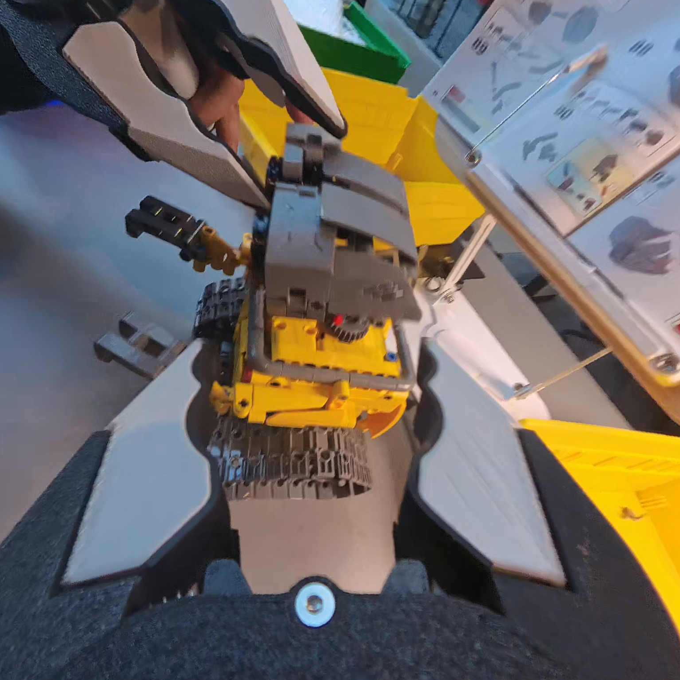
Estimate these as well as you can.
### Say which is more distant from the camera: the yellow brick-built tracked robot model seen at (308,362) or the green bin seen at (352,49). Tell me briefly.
The green bin is the farther one.

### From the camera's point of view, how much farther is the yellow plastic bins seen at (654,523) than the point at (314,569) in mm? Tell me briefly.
It's 154 millimeters deeper.

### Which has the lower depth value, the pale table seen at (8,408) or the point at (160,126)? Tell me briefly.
It's the point at (160,126).

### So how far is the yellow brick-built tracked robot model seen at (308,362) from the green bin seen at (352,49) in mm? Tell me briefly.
Around 610 millimeters, point to point.

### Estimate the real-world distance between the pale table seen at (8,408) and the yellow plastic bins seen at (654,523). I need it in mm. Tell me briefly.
Best guess: 577 millimeters.

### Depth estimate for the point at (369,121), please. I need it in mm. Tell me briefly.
Approximately 553 millimeters.

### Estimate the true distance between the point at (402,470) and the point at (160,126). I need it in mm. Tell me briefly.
roughly 276 millimeters

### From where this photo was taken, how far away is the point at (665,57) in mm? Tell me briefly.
246 millimeters or so.

